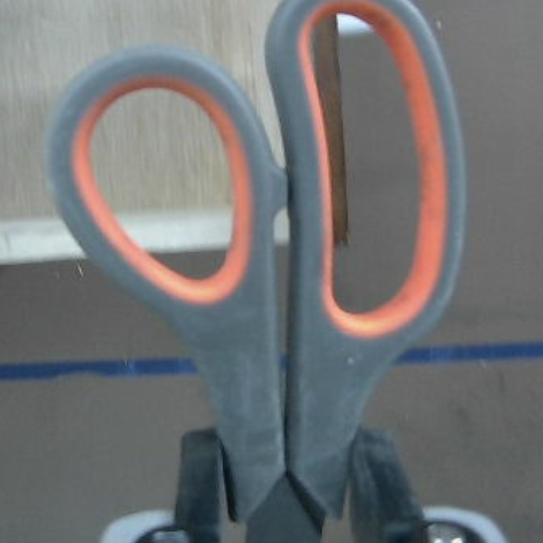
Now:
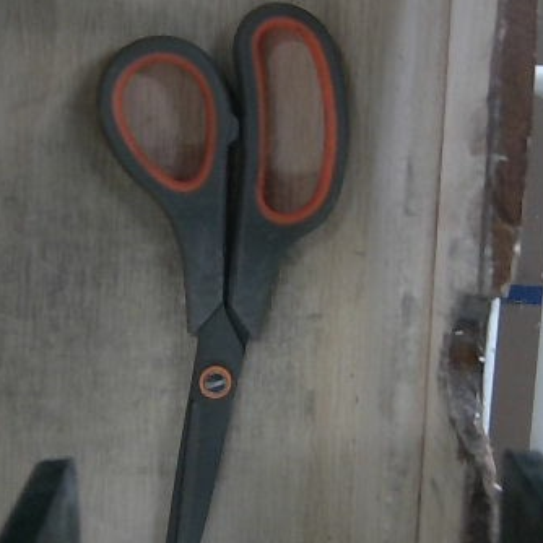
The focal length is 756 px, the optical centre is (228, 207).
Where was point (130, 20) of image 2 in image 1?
out of view
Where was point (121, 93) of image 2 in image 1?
out of view
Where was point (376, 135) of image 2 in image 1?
out of view
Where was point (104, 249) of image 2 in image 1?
out of view
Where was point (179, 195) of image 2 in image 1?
out of view
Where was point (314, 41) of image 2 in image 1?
out of view
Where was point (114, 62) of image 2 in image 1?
out of view
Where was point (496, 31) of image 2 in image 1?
out of view
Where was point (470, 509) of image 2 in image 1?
out of view
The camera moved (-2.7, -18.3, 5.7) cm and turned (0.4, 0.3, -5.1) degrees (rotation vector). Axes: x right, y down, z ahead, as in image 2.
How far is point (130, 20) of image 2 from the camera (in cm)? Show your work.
Same point in image 1: out of view, so can't triangulate
Depth by eye ≈ 23.5 cm
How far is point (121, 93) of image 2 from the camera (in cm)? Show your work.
Same point in image 1: out of view, so can't triangulate
Depth by eye ≈ 23.3 cm
